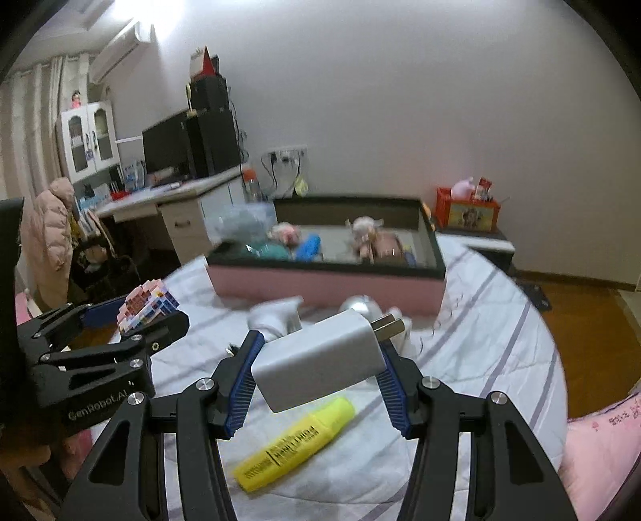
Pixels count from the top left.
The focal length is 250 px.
what depth is point (224, 465) at
13.3 centimetres
How far is point (371, 436) from where the picture was taken?
14.9 centimetres
Given point (196, 350) and point (396, 241), return the one closer to the camera.
point (196, 350)
what is distance between point (456, 95) and point (370, 463)
148.4 centimetres
What's the depth of point (456, 95) in this frame?
88.1 centimetres
Depth reading at point (370, 463)?
13.1 centimetres
For the log: distance between point (371, 436) and point (196, 350)?
19.1 centimetres
What is the distance between the camera and point (271, 348)?
10.2 centimetres
